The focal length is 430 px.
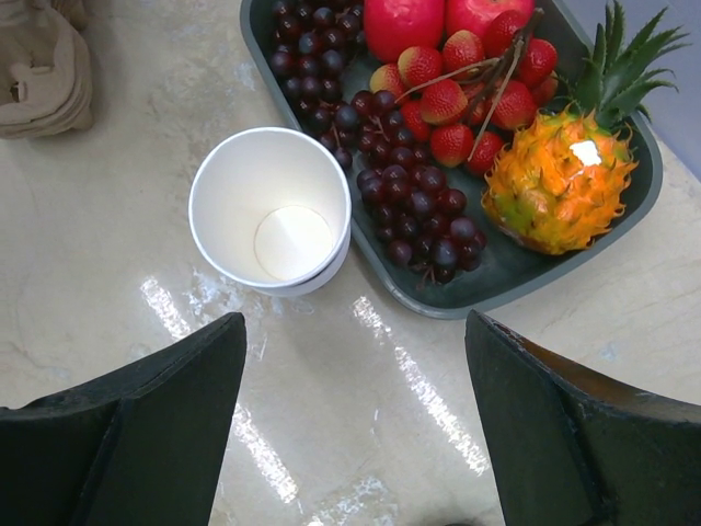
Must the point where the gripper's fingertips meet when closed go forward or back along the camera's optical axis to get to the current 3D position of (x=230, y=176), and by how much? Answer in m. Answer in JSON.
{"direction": "forward", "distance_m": 0.109}

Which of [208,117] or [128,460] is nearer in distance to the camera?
[128,460]

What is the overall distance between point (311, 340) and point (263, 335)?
0.142 feet

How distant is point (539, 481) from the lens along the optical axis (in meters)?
0.088

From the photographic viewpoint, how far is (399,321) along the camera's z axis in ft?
1.272

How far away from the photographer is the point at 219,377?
0.120m

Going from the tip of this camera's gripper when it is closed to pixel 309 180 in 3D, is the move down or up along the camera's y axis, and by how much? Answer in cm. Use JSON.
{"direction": "up", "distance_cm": 7.7}

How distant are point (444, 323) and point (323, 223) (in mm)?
145

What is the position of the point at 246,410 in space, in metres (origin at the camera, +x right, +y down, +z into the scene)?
(-0.098, 0.123, 0.375)

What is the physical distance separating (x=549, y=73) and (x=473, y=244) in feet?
0.550

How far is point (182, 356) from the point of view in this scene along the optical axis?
10.0 cm

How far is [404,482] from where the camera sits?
1.202ft

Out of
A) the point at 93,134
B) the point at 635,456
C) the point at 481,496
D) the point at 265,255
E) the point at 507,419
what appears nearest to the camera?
the point at 635,456

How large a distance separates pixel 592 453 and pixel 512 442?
0.038 metres

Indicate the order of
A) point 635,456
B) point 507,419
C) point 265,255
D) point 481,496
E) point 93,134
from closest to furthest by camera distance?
1. point 635,456
2. point 507,419
3. point 265,255
4. point 481,496
5. point 93,134

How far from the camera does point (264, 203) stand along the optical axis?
31.4 centimetres

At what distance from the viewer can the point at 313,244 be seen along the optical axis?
32.7 cm

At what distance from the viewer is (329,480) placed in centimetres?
36.6

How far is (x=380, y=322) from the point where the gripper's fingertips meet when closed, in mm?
241

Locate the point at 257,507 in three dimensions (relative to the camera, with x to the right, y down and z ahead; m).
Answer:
(-0.086, 0.202, 0.363)

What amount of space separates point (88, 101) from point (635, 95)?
44.7 centimetres

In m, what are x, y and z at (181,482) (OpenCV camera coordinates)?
(-0.039, 0.047, 0.094)

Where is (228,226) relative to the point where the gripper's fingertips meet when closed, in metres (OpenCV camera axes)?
(-0.082, -0.046, 0.126)

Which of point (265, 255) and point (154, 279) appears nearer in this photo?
point (265, 255)

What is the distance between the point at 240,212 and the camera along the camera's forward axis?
0.955 feet

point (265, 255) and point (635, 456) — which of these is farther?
point (265, 255)
